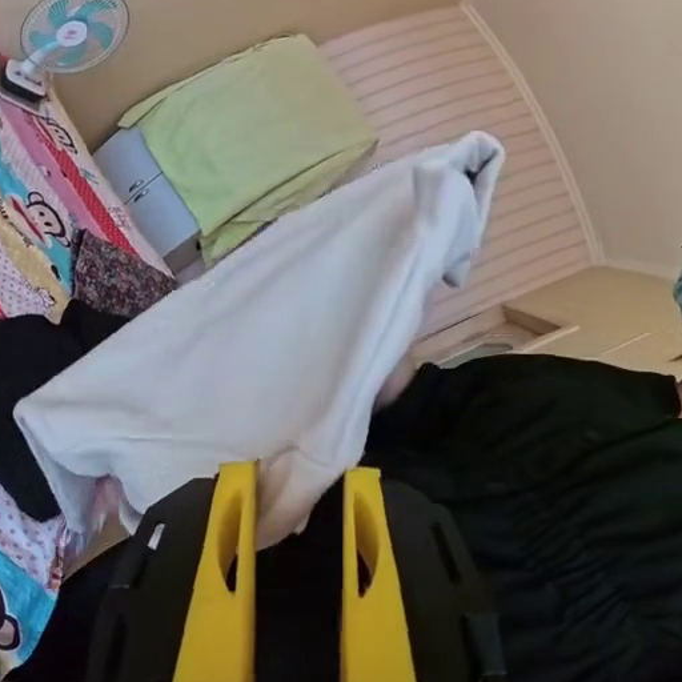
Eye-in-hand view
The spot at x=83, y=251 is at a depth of 913mm.
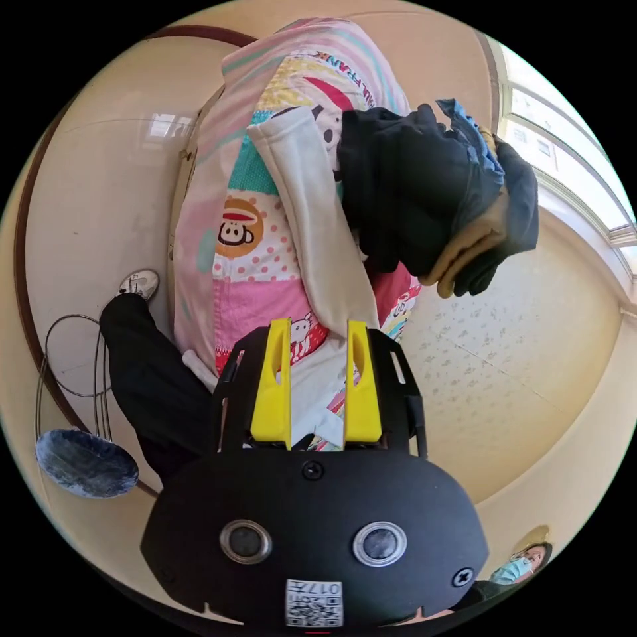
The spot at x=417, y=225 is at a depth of 229mm.
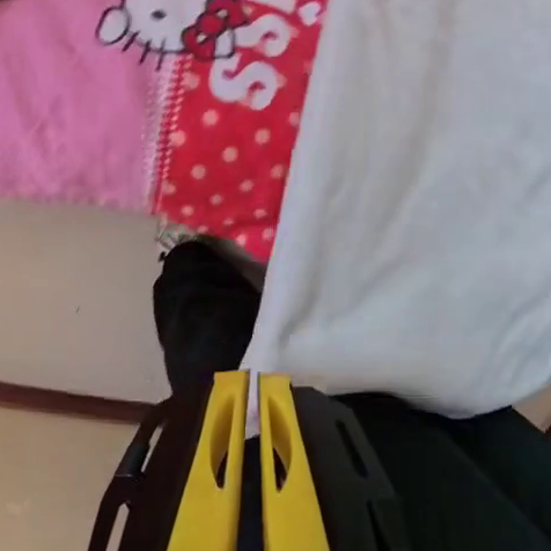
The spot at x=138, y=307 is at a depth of 880mm.
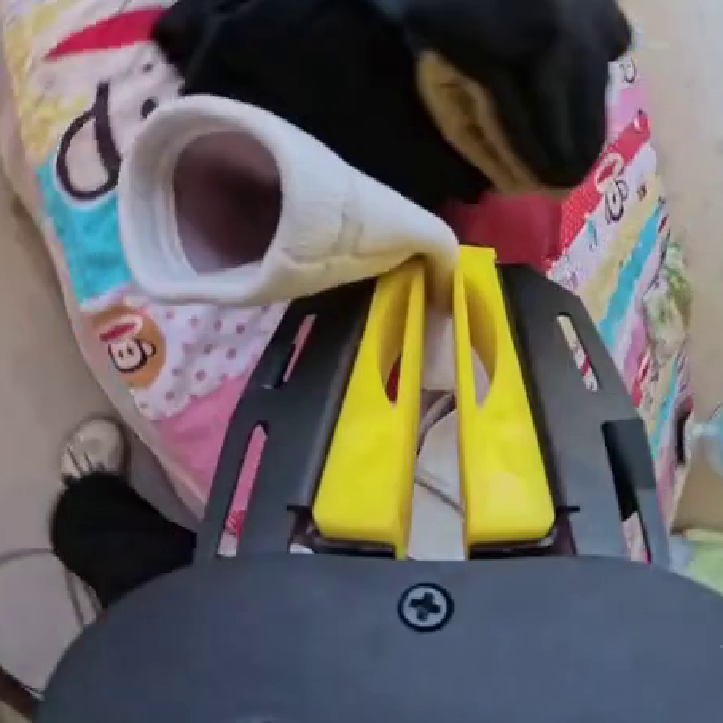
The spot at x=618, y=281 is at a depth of 1023mm.
